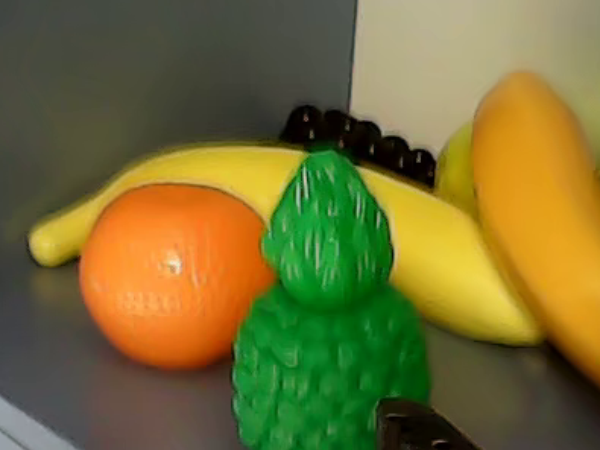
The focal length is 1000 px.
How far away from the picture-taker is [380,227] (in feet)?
0.621

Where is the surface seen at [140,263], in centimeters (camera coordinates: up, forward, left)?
(-0.9, 24.3, 3.9)

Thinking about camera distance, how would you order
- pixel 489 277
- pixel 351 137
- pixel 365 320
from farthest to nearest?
pixel 351 137, pixel 489 277, pixel 365 320

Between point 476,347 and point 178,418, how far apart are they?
8.9 cm

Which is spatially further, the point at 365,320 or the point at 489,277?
the point at 489,277

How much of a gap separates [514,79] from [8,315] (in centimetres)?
16.8

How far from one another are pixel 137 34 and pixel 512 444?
19.5 cm

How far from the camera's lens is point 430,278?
0.282 meters

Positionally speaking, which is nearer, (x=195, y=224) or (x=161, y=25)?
(x=195, y=224)

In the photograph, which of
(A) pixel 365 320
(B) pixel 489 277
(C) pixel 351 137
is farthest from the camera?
(C) pixel 351 137

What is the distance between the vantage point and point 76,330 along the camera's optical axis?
0.282 meters

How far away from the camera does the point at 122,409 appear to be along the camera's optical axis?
23.8 centimetres

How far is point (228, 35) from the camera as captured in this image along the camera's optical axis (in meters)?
0.373

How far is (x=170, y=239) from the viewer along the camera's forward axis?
0.243m

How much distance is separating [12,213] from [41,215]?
0.037 ft

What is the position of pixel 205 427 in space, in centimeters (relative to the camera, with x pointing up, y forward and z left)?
(-4.7, 23.0, 2.2)

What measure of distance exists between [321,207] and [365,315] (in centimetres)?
2.3

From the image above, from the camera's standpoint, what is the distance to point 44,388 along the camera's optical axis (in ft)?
0.815

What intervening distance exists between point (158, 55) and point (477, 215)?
0.129 m

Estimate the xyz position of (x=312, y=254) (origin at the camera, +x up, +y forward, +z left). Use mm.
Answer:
(-5, 184, -2)

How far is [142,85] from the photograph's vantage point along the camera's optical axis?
0.350 m

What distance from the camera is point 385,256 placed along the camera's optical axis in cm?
19.1

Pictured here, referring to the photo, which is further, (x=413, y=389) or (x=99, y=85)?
(x=99, y=85)
